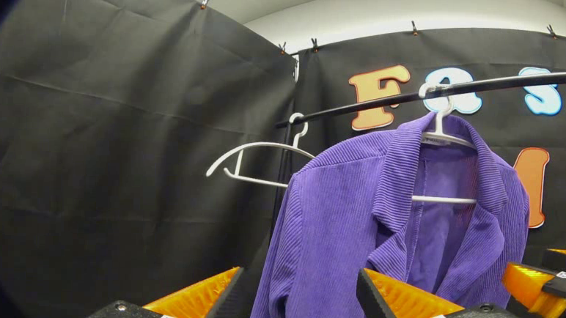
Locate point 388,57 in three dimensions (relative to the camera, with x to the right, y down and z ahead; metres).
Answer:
(0.457, -0.520, 0.879)

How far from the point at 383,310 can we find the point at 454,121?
0.30 metres

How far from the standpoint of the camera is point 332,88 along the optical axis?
1028 millimetres

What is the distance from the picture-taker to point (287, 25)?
2111 mm

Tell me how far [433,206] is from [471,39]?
0.97m

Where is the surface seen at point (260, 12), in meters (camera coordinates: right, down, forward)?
(-0.307, -1.914, 2.201)

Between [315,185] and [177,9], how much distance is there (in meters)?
1.00

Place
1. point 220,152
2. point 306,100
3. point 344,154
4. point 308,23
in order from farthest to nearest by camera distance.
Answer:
point 308,23
point 306,100
point 220,152
point 344,154

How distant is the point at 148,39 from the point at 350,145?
835mm

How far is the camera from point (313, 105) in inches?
42.25

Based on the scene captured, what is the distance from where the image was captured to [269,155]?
1022 mm

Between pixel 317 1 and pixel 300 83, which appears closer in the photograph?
pixel 300 83

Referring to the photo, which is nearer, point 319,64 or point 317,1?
point 319,64

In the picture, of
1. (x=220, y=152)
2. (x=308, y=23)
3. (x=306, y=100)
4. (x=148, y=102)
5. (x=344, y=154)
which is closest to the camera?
(x=344, y=154)

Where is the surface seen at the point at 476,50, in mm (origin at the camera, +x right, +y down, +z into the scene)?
(780, -524, 617)

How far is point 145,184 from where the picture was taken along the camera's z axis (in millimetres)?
645

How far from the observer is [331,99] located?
3.336 feet

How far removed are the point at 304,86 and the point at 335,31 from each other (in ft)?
3.65

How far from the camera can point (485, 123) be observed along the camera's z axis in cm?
57.1

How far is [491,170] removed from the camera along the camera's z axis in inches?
8.47

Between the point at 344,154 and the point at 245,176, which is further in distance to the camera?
the point at 245,176

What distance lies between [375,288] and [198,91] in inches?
34.28

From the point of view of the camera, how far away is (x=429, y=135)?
267 millimetres
